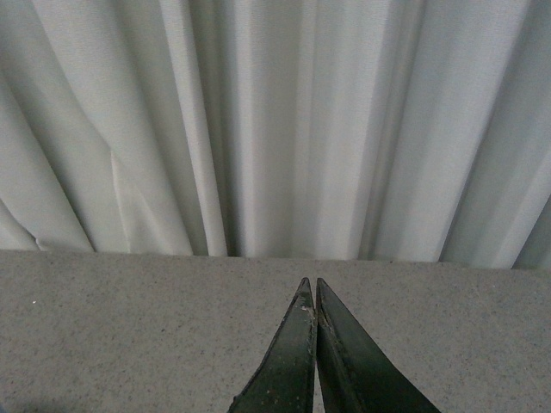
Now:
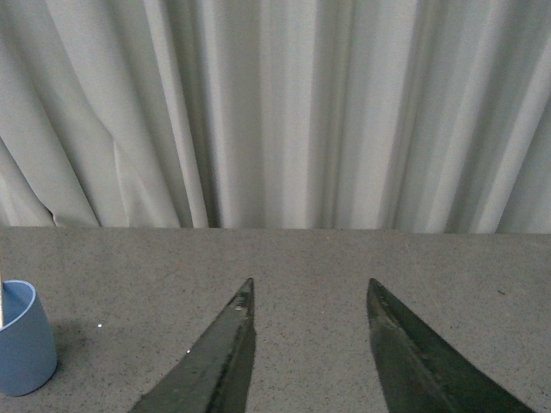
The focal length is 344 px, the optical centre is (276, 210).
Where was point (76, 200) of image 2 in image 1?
[64, 221]
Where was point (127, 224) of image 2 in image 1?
[128, 251]
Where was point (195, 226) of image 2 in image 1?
[212, 255]
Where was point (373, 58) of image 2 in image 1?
[453, 51]
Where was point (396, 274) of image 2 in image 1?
[470, 329]
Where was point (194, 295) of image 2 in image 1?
[215, 359]
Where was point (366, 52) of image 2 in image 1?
[443, 44]
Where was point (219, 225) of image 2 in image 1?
[240, 255]
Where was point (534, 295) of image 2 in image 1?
out of view
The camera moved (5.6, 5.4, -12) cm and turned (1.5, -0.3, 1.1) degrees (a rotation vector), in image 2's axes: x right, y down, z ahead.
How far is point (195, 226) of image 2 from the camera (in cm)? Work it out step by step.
Match in image 1: (212, 255)
Lens distortion: small
Corrected for the turn = (212, 255) rotated by (-1.5, 0.3, -1.1) degrees = (215, 265)
Disparity in y = 265 - 226 = 39 px
Pixels from centre = 265 - 210 = 55 px
Depth = (focal length * move down - pixels from centre * move ahead) / disparity = (344 * 5.4 - 55 * (-12)) / 39 = (1857.6 - (-660)) / 39 = 2517.6 / 39 = 64.6 cm
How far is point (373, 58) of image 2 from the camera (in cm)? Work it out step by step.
Match in image 1: (453, 51)
Lens distortion: small
Corrected for the turn = (453, 51) rotated by (-1.5, 0.3, -1.1) degrees = (450, 58)
Disparity in x = 450 - 373 = 77 px
Pixels from centre = 450 - 276 = 174 px
Depth = (focal length * move right - pixels from centre * move ahead) / disparity = (344 * 5.6 - 174 * (-12)) / 77 = (1926.4 - (-2088)) / 77 = 4014.4 / 77 = 52.1 cm
